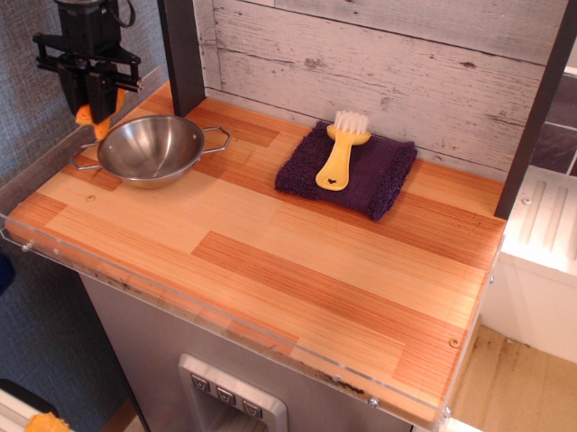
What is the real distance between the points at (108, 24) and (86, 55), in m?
0.034
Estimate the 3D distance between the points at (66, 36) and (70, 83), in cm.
4.1
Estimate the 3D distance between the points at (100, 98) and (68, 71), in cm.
3.5
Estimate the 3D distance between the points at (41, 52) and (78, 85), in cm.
4.0
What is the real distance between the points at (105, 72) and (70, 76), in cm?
3.4
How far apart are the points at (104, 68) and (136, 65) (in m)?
0.033
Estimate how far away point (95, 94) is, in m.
0.479
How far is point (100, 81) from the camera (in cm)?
46.9
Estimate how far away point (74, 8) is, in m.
0.430
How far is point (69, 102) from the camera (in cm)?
49.4
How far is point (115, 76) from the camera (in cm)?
47.3
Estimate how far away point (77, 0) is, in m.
0.431
